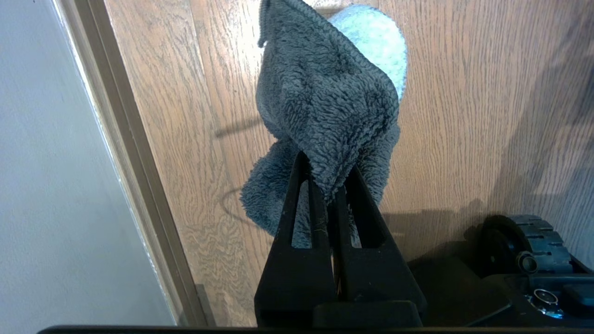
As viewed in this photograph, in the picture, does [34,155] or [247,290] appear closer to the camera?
[34,155]

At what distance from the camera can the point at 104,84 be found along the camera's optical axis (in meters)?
0.414

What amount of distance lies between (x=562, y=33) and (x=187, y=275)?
0.741 meters

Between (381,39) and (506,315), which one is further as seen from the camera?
(506,315)

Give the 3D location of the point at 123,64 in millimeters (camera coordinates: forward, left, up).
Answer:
(457, 265, 159)

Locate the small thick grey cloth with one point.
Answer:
(325, 101)

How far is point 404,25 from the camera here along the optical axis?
0.430 m

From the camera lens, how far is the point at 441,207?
0.551m

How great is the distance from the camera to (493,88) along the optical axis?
0.464 metres

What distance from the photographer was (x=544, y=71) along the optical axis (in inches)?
17.78

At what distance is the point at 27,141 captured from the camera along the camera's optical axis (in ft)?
1.071

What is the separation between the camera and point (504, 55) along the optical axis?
0.444 m

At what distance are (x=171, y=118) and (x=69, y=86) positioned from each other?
14.1 centimetres

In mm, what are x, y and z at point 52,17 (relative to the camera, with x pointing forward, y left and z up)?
(361, 294, 181)

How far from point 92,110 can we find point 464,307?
56.3 centimetres

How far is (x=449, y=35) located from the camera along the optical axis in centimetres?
43.5

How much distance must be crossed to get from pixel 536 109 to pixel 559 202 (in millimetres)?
191

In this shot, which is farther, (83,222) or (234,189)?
(234,189)
